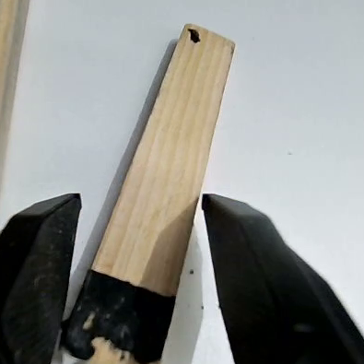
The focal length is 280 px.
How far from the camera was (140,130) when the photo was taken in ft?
0.431

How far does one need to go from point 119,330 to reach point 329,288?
58mm

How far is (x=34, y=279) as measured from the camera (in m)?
0.062

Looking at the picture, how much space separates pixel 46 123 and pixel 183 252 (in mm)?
81

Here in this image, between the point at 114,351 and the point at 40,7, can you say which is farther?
the point at 40,7

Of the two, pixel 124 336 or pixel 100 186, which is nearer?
pixel 124 336

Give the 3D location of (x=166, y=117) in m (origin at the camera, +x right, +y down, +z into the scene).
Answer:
(-0.007, -0.028, 0.121)

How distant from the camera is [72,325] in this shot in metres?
0.080

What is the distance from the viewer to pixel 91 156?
4.71 inches

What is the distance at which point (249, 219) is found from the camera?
0.076 metres

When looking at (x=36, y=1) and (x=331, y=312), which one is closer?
(x=331, y=312)

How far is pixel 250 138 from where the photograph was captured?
0.146 metres

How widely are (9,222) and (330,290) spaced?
0.076 metres

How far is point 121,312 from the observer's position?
0.085 m

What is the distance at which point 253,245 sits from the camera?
0.069m

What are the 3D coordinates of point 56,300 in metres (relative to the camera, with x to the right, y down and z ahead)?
(-0.034, 0.032, 0.072)

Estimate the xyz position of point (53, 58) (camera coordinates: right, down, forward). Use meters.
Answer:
(-0.062, -0.060, 0.131)

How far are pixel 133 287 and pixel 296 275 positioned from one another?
0.163 ft

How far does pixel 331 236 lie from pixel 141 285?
0.093 m

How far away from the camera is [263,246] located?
0.225ft

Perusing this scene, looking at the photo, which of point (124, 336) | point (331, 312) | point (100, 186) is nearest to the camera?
point (331, 312)

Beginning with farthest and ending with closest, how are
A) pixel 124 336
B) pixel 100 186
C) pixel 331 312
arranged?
pixel 100 186
pixel 124 336
pixel 331 312
